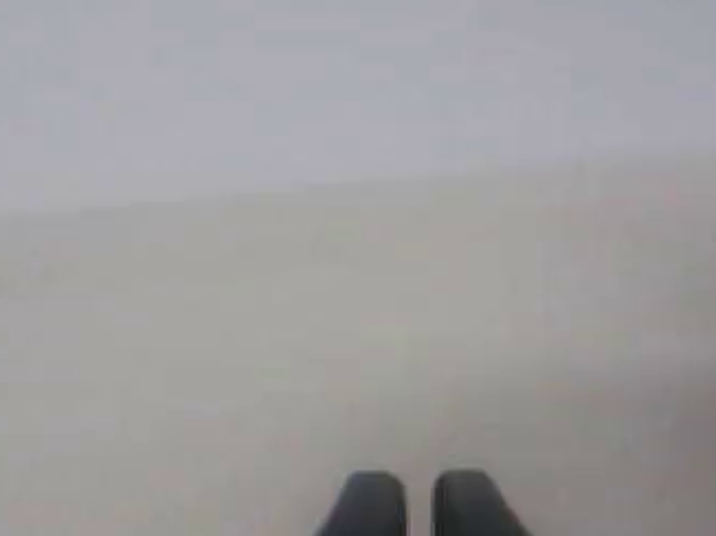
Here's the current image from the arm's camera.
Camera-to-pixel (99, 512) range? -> 0.450 meters.
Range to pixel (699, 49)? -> 0.648 meters.
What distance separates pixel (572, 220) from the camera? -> 0.634 meters.
